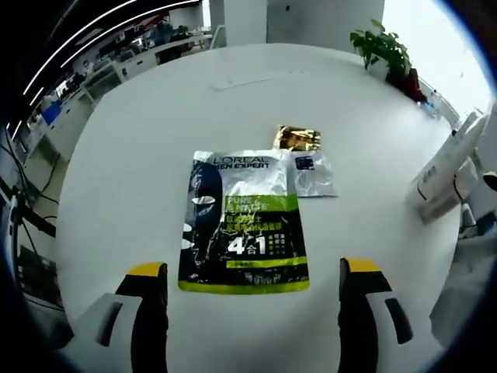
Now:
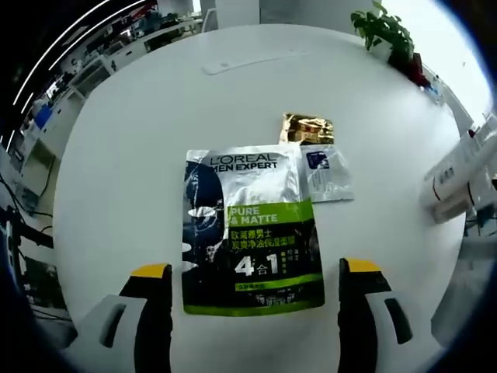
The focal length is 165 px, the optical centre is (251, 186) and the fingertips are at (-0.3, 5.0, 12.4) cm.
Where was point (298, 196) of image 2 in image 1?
[286, 190]
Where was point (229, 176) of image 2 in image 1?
[228, 172]
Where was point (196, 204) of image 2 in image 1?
[198, 194]
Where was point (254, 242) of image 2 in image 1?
[246, 226]
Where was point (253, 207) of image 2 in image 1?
[247, 197]
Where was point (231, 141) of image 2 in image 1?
[230, 146]
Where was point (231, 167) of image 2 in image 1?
[231, 166]
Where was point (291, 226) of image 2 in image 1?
[278, 214]
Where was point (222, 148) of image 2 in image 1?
[224, 151]
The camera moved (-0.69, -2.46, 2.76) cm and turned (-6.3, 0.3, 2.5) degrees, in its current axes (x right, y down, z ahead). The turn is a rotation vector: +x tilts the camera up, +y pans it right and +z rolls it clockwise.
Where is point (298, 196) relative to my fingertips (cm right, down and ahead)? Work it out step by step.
Match in image 1: (286, 190)
Lens distortion: small
Without the rotation = (286, 190) rotated by (6.3, -0.3, -2.5) degrees = (285, 170)
Parallax in y = 170 - 196 = -26 px
Pixels from centre = 170 - 186 = -16 px
Depth = (focal length * move down - pixels from centre * move ahead) / parallax = (165 * (-2.46) - (-16) * 2.76) / (-26) = (-405.9 - (-44.16)) / (-26) = -361.74 / (-26) = 13.9 cm
Right of the camera = (x - centre x) * depth / focal length = (298 - 251) * 13.9 / 165 = 4.0 cm
Down from the camera = (y - centre y) * depth / focal length = (196 - 186) * 13.9 / 165 = 0.8 cm
Offset = (right, down, depth) - fingertips = (4.0, 0.8, 13.9) - (-0.3, 5.0, 12.4) = (4.3, -4.2, 1.5) cm
Would closing now pinch that exact spot? no
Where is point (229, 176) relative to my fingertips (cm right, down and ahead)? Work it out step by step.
Match in image 1: (228, 172)
Lens distortion: small
Without the rotation = (228, 172) rotated by (6.3, -0.3, -2.5) degrees = (226, 155)
Parallax in y = 155 - 176 = -21 px
Pixels from centre = 155 - 186 = -31 px
Depth = (focal length * move down - pixels from centre * move ahead) / parallax = (165 * (-2.46) - (-31) * 2.76) / (-21) = (-405.9 - (-85.56)) / (-21) = -320.34 / (-21) = 15.3 cm
Right of the camera = (x - centre x) * depth / focal length = (229 - 251) * 15.3 / 165 = -2.0 cm
Down from the camera = (y - centre y) * depth / focal length = (176 - 186) * 15.3 / 165 = -0.9 cm
Offset = (right, down, depth) - fingertips = (-2.0, -0.9, 15.3) - (-0.3, 5.0, 12.4) = (-1.7, -5.9, 2.9) cm
Would closing now pinch that exact spot? no
